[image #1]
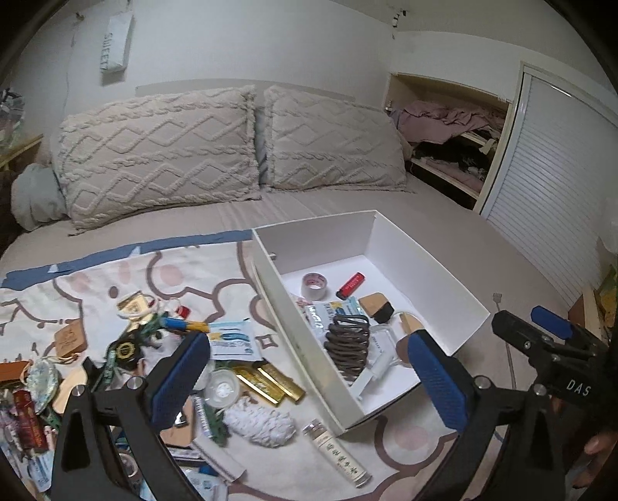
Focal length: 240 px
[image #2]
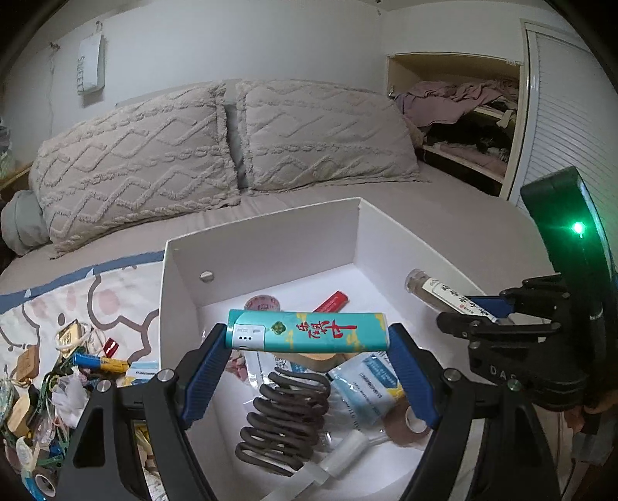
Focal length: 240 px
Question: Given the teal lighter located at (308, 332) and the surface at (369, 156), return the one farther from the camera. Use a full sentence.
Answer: Seen from the camera, of the teal lighter located at (308, 332) and the surface at (369, 156) the further one is the surface at (369, 156).

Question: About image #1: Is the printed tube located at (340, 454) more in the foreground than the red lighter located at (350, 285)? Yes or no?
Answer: yes

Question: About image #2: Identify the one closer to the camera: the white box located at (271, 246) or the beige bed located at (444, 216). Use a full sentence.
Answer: Between the white box located at (271, 246) and the beige bed located at (444, 216), the one closer to the camera is the white box.

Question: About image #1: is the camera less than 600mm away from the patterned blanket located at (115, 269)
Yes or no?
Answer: yes

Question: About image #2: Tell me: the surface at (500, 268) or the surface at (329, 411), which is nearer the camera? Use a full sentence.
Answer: Of the two, the surface at (500, 268) and the surface at (329, 411), the one nearest the camera is the surface at (329, 411).

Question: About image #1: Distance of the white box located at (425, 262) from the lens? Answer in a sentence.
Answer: The distance between the camera and the white box located at (425, 262) comes out to 377mm.

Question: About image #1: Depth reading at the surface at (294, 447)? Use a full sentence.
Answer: The z-distance from the camera to the surface at (294, 447) is 219mm.

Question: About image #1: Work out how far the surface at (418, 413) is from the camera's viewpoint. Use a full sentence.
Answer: Looking through the camera, the surface at (418, 413) is about 259mm away.

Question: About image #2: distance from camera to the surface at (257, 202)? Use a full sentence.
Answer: The distance between the lens and the surface at (257, 202) is 618mm.

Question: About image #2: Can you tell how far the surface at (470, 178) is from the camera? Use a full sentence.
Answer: The estimated depth of the surface at (470, 178) from the camera is 814mm.

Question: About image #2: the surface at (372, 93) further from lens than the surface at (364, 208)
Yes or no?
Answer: yes

